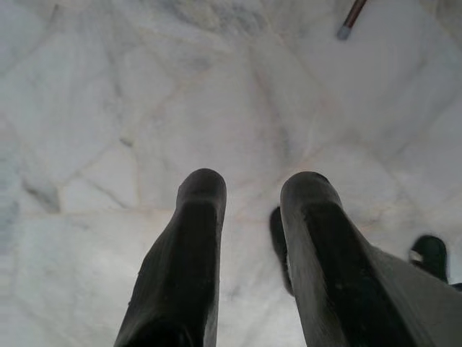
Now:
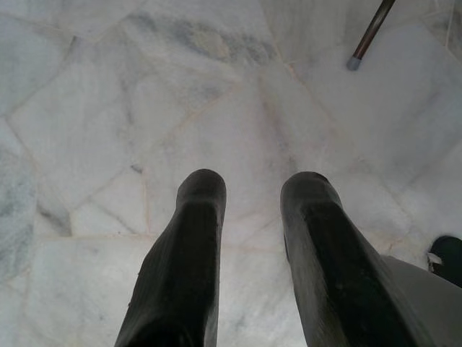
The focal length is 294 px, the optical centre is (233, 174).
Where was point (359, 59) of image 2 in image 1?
[349, 28]
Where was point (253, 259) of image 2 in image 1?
[246, 229]
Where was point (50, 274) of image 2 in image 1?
[38, 252]
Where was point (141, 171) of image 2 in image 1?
[130, 145]
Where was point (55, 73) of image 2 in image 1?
[37, 44]
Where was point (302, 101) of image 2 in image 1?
[293, 71]
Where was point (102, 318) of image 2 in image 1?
[94, 294]
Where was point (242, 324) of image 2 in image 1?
[237, 294]
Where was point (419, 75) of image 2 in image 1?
[407, 45]
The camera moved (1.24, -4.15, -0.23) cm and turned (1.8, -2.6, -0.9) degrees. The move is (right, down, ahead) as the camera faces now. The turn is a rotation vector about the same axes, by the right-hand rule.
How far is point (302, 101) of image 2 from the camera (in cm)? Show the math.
Same point in image 1: (293, 71)
Lens distortion: small
Corrected for the turn = (293, 71) rotated by (-1.8, 2.6, 0.9) degrees = (308, 81)
Parallax in y = 81 - 101 = -20 px
Pixels from centre = 81 - 174 = -93 px
Depth = (focal length * move down - pixels from centre * move ahead) / parallax = (294 * (-4.15) - (-93) * (-0.23)) / (-20) = (-1220.1 - 21.39) / (-20) = -1241.49 / (-20) = 62.1 cm
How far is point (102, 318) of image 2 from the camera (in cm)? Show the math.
Same point in image 1: (94, 294)
Lens distortion: small
Corrected for the turn = (94, 294) rotated by (-1.8, 2.6, 0.9) degrees = (106, 300)
Parallax in y = 300 - 318 = -18 px
Pixels from centre = 300 - 174 = 126 px
Depth = (focal length * move down - pixels from centre * move ahead) / parallax = (294 * (-4.15) - 126 * (-0.23)) / (-18) = (-1220.1 - (-28.98)) / (-18) = -1191.12 / (-18) = 66.2 cm
